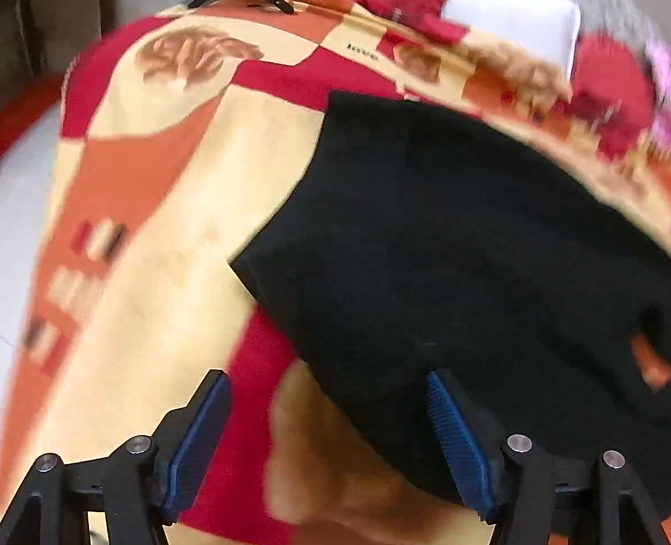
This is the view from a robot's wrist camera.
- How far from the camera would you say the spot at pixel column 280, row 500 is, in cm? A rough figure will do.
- 10cm.
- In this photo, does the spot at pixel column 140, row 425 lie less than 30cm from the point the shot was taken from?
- Yes.
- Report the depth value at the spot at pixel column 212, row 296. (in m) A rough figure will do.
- 0.14m.
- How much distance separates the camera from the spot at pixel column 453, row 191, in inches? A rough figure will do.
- 7in.
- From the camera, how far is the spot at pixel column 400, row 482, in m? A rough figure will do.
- 0.11m.
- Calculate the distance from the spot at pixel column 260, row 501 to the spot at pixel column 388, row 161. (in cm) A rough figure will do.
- 17cm.
